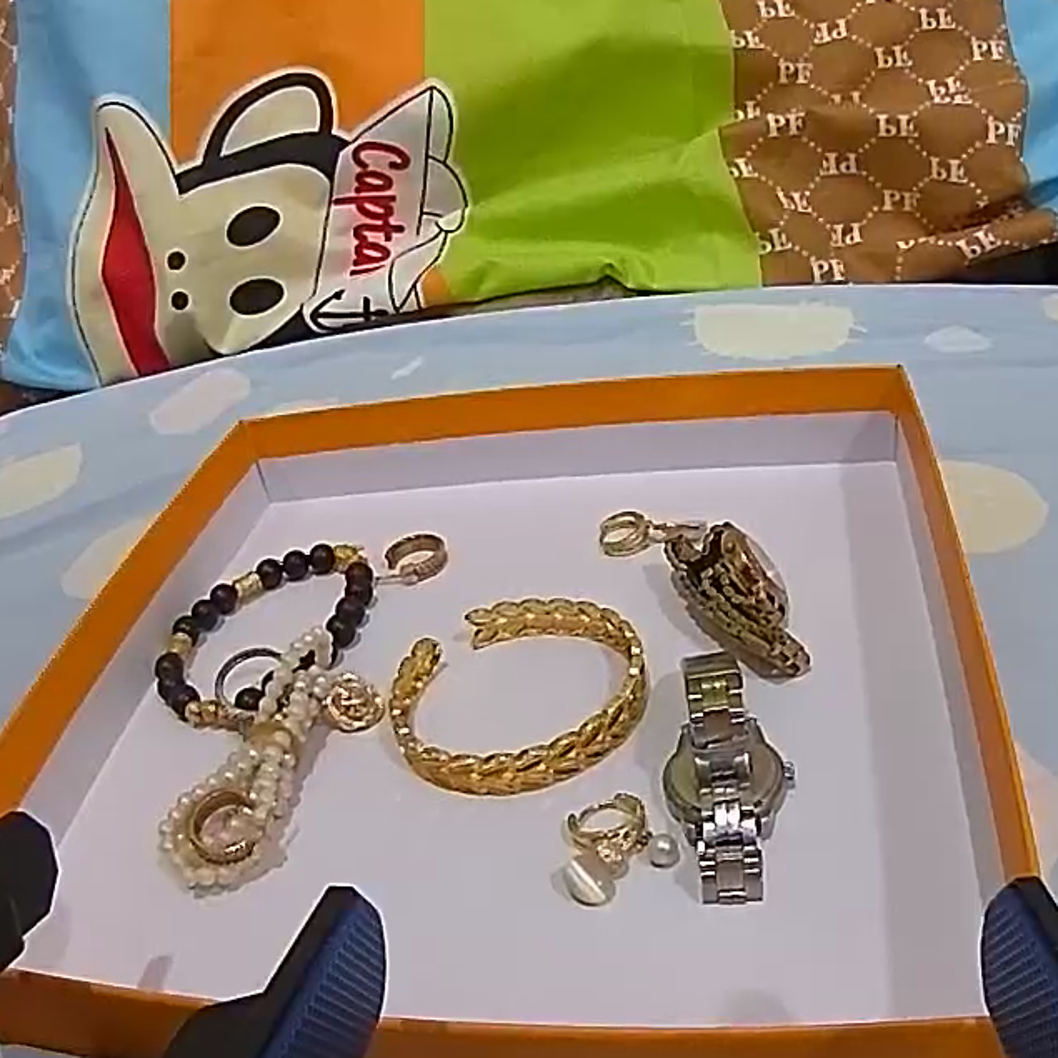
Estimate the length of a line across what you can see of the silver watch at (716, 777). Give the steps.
True size ≈ 2.5 cm
Endpoints: (664, 768), (786, 790)
Size in the image = √((786 − 664)² + (790 − 768)²) = 124 px
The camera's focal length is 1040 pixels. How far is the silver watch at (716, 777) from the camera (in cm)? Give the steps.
Distance from the camera = focal length × true size / size in the image = 1040 × 2.5 / 124 = 21.0 cm
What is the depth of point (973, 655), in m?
0.203
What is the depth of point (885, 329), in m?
0.382
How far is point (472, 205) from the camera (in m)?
0.472
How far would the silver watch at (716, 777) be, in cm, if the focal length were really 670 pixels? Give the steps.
Distance from the camera = focal length × true size / size in the image = 670 × 2.5 / 124 = 13.5 cm
